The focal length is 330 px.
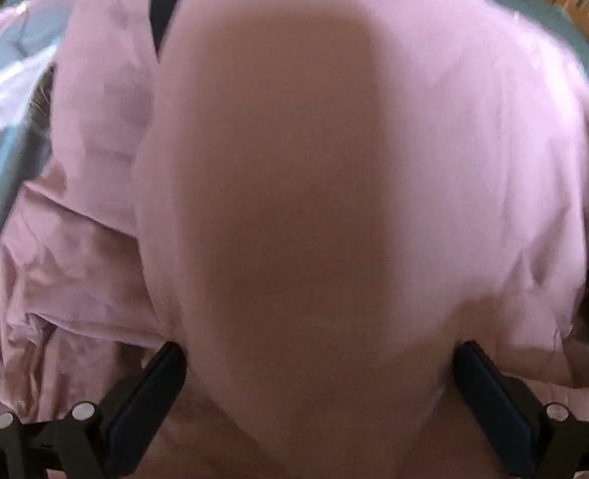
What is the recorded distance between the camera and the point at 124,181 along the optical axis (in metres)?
0.159

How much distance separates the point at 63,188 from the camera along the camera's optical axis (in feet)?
0.488

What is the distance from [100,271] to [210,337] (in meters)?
0.079

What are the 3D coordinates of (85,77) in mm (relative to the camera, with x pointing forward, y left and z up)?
(147, 125, 96)

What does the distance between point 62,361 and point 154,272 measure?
0.061 meters

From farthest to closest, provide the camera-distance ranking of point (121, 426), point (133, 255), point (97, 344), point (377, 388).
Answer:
point (133, 255), point (97, 344), point (377, 388), point (121, 426)

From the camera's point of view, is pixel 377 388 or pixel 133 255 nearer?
pixel 377 388

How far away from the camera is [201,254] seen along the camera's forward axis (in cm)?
10.7

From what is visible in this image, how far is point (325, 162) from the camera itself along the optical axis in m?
0.106

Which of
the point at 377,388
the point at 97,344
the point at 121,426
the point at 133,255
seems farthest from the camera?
the point at 133,255

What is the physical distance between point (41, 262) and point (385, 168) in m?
0.156

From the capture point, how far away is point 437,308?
10.3 centimetres

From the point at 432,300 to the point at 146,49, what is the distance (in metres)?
0.188

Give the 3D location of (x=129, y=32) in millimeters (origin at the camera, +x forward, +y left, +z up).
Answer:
(149, 102, 125)

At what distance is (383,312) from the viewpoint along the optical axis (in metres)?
0.102

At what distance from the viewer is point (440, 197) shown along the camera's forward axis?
0.107 m

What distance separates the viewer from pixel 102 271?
0.142 m

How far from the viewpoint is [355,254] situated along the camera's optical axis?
0.104 metres

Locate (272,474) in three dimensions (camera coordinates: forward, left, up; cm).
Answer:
(11.2, 1.1, -9.9)

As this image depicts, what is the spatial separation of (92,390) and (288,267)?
100 millimetres

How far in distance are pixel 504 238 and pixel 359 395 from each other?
0.268 ft

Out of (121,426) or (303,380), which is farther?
(303,380)
